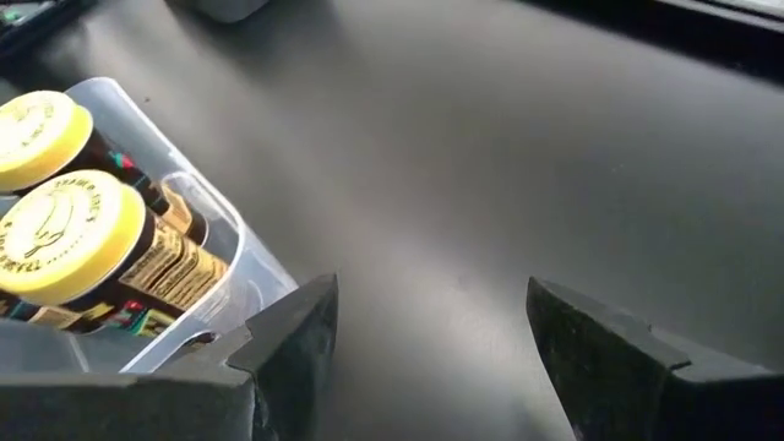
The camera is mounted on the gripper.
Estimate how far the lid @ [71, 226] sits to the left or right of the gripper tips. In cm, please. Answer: My estimate is 12.3 centimeters left.
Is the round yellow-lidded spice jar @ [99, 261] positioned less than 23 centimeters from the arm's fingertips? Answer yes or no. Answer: Yes
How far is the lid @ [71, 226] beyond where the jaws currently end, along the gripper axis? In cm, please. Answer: That'd be 3.0 centimeters.
